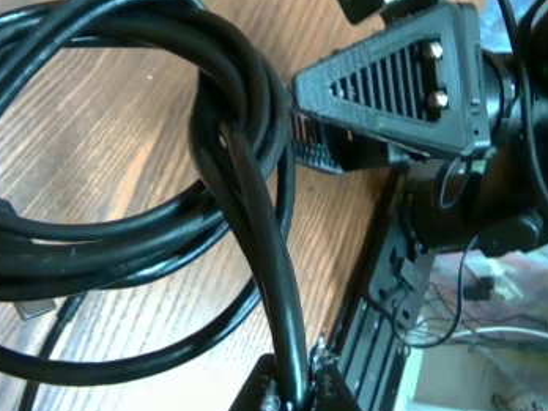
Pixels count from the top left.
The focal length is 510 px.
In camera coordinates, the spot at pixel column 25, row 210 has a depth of 28.0 cm.
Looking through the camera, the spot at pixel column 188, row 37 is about 14.5 cm away.
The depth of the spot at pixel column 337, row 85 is 21.0 cm.
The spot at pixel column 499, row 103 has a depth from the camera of 27.2 cm.
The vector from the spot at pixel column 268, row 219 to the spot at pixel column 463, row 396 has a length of 207.1 cm.
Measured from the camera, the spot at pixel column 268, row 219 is 9.8 cm away.
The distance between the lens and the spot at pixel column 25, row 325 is 27.3 cm.
